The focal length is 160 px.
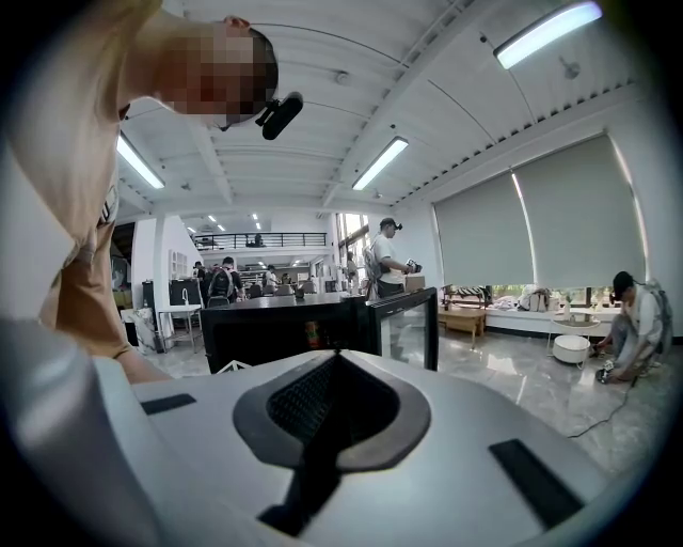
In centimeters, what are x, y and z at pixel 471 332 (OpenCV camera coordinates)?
(229.1, 96.7, 225.6)

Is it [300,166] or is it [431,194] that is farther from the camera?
[431,194]

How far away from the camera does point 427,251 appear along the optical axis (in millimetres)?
3434

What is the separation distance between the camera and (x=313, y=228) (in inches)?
169.96

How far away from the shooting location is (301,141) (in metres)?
1.780

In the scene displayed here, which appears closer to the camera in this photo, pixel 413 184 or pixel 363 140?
pixel 363 140

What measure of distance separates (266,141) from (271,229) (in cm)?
241.4

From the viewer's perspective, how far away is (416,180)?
2865mm

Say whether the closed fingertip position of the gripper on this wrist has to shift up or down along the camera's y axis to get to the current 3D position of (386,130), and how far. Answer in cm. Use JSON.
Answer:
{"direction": "up", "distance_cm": 199.3}

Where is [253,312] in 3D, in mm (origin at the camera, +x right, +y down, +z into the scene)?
(-185, 77, 323)

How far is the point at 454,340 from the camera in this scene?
7.064ft

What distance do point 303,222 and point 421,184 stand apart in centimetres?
303.5

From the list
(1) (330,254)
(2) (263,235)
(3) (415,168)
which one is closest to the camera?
(3) (415,168)

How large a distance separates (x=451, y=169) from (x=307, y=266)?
409.8 cm

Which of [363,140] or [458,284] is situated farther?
[458,284]

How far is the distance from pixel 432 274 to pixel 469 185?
6.567 ft

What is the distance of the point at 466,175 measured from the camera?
90.14 inches

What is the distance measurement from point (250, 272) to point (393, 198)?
4.044 m

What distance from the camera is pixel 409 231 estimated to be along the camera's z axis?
3.819 m

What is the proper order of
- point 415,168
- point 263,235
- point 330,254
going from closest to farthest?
point 415,168, point 263,235, point 330,254

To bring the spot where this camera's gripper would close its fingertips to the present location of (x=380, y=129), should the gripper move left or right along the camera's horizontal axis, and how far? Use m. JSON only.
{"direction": "right", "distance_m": 0.509}

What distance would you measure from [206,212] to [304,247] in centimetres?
241.2

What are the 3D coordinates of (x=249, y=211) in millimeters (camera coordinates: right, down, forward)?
(-1850, -1363, 2961)

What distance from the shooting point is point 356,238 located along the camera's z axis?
15.633 ft

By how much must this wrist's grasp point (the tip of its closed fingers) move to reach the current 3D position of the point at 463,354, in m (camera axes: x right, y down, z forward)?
(1.662, 0.970, 1.601)

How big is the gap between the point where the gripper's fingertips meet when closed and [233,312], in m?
0.314

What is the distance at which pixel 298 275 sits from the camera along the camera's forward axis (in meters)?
4.374
